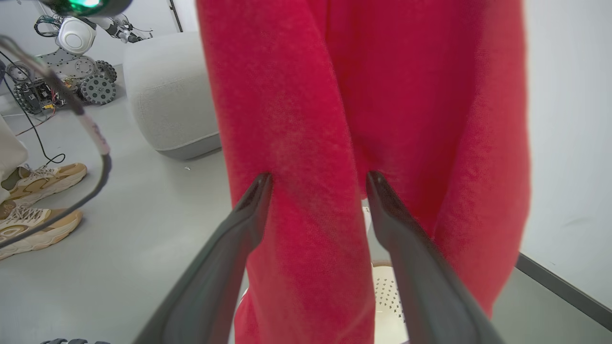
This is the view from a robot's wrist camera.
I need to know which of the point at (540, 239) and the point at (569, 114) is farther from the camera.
the point at (540, 239)

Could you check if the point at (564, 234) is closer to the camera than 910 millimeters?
yes

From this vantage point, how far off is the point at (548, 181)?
roughly 412 millimeters

